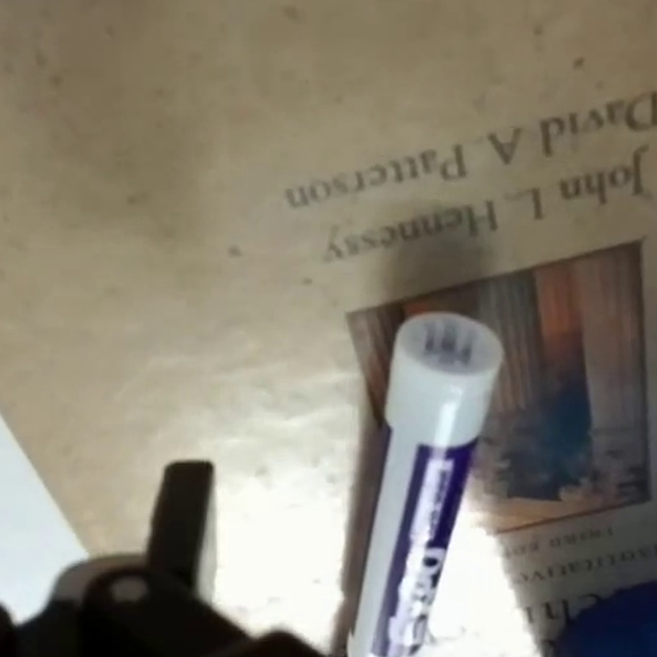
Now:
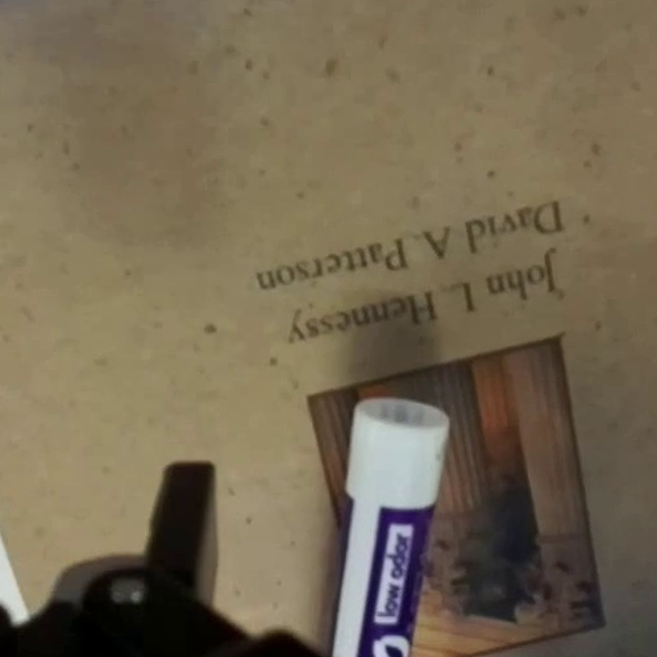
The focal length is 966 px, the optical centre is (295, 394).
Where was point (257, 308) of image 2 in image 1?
[287, 228]
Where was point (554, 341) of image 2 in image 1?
[633, 245]
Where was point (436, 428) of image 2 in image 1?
[484, 370]
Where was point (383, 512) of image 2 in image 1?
[422, 448]
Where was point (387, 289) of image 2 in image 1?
[441, 199]
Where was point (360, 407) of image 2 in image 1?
[404, 329]
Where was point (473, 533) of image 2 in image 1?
[522, 429]
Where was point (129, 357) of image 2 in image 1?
[143, 285]
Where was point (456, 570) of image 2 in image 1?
[501, 462]
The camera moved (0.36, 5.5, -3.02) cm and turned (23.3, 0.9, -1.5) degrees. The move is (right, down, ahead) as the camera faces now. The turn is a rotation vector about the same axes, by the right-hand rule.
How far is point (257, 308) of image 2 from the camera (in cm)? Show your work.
Same point in image 1: (287, 228)
Lens distortion: small
Without the rotation = (287, 228) rotated by (-23.3, -0.9, 1.5) degrees = (271, 626)
Disparity in y = 626 - 308 = 318 px
Pixels from centre = 626 - 394 = 232 px
Depth = (focal length · move down - pixels from centre · move ahead) / disparity = (966 · 5.5 - 232 · (-3.02)) / 318 = (5313 - (-700.64)) / 318 = 6013.64 / 318 = 18.9 cm
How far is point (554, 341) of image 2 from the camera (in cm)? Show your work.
Same point in image 1: (633, 245)
Lens distortion: small
Without the rotation = (633, 245) rotated by (-23.3, -0.9, 1.5) degrees = (622, 653)
Disparity in y = 653 - 341 = 312 px
Pixels from centre = 653 - 394 = 259 px
Depth = (focal length · move down - pixels from centre · move ahead) / disparity = (966 · 5.5 - 259 · (-3.02)) / 312 = (5313 - (-782.18)) / 312 = 6095.18 / 312 = 19.5 cm
